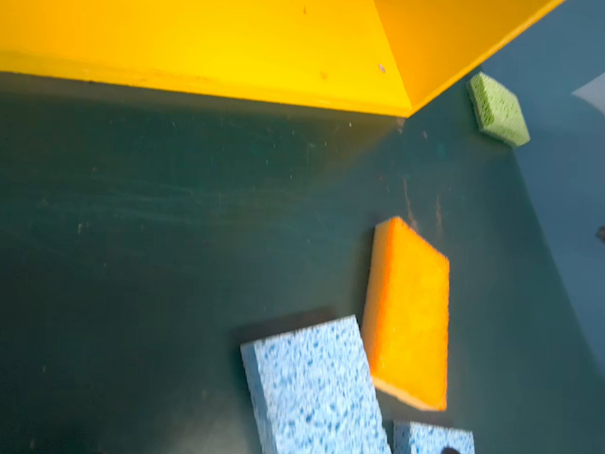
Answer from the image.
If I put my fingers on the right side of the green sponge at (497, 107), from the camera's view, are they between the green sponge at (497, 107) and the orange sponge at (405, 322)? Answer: no
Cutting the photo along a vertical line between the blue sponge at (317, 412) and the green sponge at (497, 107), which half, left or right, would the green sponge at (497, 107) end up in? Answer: right
